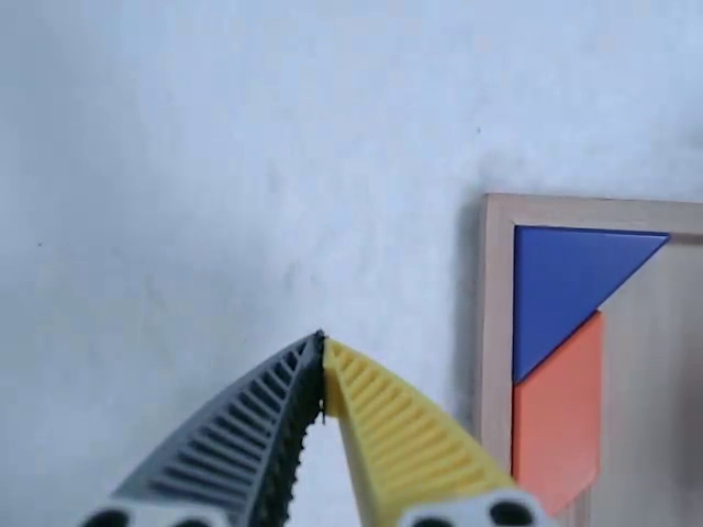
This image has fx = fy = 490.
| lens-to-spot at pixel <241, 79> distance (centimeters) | 16 |
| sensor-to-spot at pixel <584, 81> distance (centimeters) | 16 |
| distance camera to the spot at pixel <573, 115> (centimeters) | 16 |
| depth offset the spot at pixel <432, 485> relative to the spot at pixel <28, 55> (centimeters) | -8 |
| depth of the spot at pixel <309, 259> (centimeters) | 16 |
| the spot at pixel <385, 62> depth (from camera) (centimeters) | 16 |
